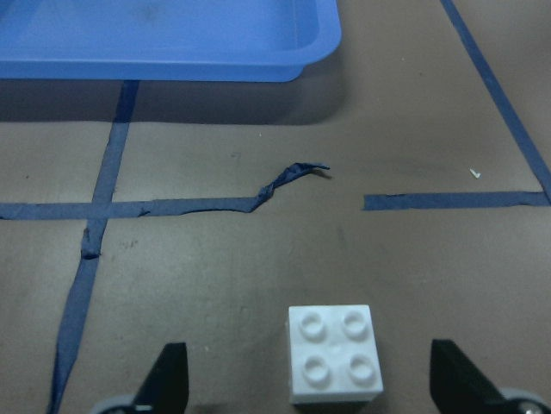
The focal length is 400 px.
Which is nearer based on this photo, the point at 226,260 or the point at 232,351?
the point at 232,351

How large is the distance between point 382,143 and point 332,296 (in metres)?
0.103

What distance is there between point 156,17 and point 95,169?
151 millimetres

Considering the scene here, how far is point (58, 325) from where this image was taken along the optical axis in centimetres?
17.1

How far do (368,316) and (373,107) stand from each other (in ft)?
0.492

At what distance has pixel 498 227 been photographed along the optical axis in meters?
0.207

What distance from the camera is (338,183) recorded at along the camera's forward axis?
0.722 ft

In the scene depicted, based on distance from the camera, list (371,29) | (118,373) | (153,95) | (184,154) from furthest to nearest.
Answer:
(371,29) → (153,95) → (184,154) → (118,373)

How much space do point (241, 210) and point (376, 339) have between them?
89mm

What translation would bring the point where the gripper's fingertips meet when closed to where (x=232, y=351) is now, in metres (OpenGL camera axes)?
(-0.030, -0.003, -0.007)

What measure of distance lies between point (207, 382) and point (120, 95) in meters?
0.182

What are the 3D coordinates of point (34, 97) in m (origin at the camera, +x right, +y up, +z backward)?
(-0.151, 0.069, -0.249)

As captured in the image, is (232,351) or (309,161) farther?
(309,161)

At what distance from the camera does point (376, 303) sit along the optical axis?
182mm

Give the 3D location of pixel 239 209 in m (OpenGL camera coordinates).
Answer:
(-0.019, -0.001, -0.207)

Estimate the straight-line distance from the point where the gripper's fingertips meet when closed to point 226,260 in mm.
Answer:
57

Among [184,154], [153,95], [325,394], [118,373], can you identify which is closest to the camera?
[325,394]

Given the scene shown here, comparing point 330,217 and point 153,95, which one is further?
point 153,95

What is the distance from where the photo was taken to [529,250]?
0.200 m

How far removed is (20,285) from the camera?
180 mm

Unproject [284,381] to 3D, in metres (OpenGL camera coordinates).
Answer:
(0.003, -0.070, -0.162)

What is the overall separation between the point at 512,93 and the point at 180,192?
22.9cm

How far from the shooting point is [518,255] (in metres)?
0.198

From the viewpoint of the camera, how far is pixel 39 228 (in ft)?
0.647

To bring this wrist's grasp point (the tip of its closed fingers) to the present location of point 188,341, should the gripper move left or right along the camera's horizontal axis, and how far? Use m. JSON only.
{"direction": "left", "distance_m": 0.049}

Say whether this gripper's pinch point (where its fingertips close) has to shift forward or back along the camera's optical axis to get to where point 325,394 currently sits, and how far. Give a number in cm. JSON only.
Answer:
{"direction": "back", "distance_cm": 2.0}

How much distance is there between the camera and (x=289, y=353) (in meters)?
0.153
